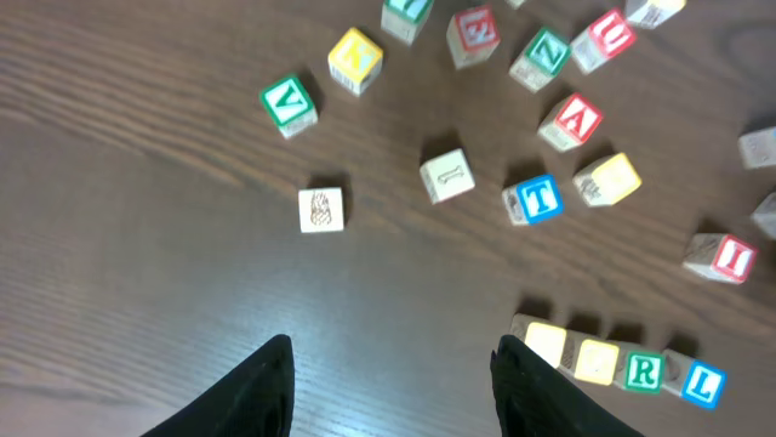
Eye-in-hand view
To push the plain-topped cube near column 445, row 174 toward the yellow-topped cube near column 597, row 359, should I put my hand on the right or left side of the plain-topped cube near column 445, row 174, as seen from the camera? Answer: Left.
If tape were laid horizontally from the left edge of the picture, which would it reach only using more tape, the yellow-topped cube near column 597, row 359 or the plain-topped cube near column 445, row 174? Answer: The yellow-topped cube.
